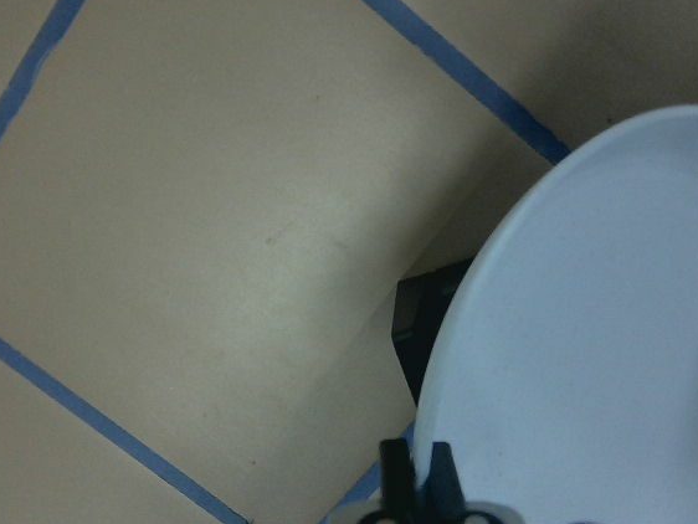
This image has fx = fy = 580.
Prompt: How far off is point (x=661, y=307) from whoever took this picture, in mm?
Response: Roughly 205 millimeters from the viewpoint.

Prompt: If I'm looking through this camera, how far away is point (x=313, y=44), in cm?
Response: I'd estimate 24.0 centimeters.

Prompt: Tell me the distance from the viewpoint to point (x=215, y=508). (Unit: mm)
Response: Estimated at 292 millimeters.

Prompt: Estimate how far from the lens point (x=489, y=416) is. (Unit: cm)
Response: Roughly 18.7 centimeters.

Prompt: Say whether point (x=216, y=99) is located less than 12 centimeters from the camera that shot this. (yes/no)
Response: No.

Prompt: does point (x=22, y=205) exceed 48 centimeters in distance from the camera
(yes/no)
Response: No.

